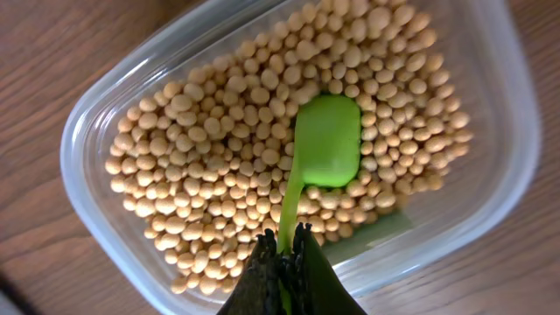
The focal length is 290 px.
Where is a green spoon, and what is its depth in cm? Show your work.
Position in the image: (326, 143)
Opposite edges: (290, 170), (350, 180)
Span in the image = √((350 − 290)² + (180 − 170)²) = 61 px
True span ≈ 2.5 cm
Depth = focal length × true span / span in the image = 290 × 2.5 / 61 = 11.9 cm
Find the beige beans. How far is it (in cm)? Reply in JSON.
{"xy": [219, 157], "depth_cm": 11.7}
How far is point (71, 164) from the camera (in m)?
0.101
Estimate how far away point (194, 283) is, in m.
0.121
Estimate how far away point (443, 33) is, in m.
0.103
